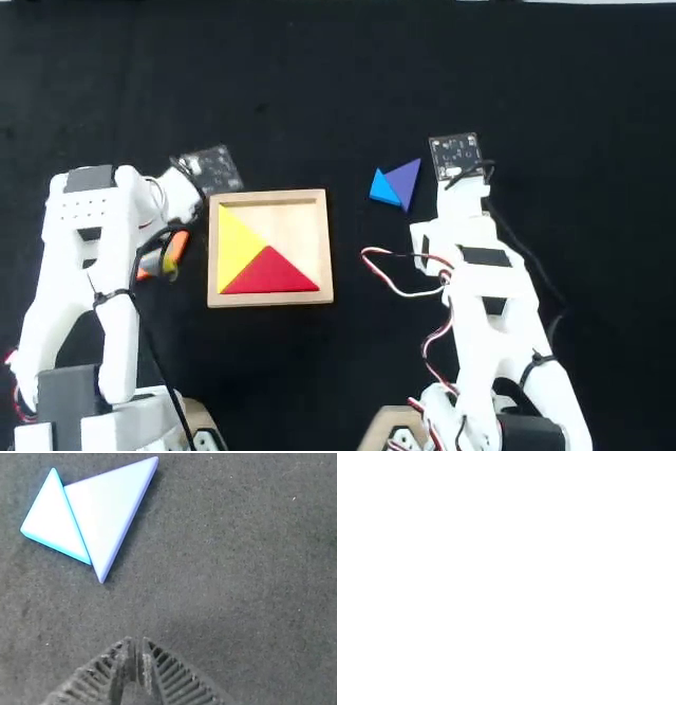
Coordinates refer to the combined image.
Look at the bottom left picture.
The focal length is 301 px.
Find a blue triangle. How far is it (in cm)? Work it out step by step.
Location: (53, 518)
Edge pixels: (22, 534), (73, 515)
Apparent size = √((73 − 22)² + (534 − 515)²) = 54 px
Physical size ≈ 2.5 cm
Distance from the camera = focal length × physical size / apparent size = 301 × 2.5 / 54 = 13.9 cm
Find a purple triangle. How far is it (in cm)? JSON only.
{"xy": [110, 507], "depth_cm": 14.5}
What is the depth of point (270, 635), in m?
0.16
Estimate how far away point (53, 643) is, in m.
0.14
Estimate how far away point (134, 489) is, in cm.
14.8
